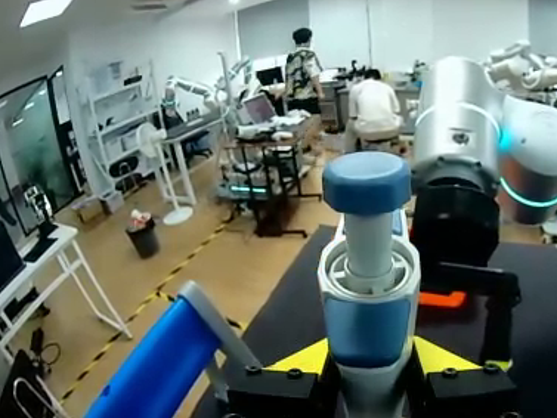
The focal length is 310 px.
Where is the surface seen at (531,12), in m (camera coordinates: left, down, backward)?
(-3.579, -3.254, -2.973)

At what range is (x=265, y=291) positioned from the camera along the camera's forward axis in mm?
1865

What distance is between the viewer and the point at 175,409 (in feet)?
0.82

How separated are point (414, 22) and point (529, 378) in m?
5.09

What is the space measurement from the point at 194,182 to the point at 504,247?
146.01 inches

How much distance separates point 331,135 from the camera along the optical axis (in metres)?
3.81

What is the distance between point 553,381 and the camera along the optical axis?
295mm

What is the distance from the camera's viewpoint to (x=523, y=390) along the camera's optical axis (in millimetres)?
311

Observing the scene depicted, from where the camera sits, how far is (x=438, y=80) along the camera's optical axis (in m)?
0.31

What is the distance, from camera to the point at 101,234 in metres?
3.21

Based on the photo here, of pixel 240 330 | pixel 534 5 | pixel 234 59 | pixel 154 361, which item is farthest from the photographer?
pixel 234 59

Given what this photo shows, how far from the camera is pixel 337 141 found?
12.416ft

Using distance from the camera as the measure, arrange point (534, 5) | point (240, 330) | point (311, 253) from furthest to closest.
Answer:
point (534, 5) > point (240, 330) > point (311, 253)

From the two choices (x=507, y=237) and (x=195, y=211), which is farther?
(x=195, y=211)

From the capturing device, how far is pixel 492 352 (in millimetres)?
180

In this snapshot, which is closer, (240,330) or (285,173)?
(240,330)

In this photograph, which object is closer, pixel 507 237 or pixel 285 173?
pixel 507 237

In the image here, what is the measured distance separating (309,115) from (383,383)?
250.1cm

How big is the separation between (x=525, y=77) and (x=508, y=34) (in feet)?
12.17

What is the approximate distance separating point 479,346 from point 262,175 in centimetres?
250.9

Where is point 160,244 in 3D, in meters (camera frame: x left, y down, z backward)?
(1.078, 0.295, -2.673)

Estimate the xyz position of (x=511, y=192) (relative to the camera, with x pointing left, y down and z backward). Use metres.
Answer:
(-0.283, -0.024, -0.308)

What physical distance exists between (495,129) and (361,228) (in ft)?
0.96
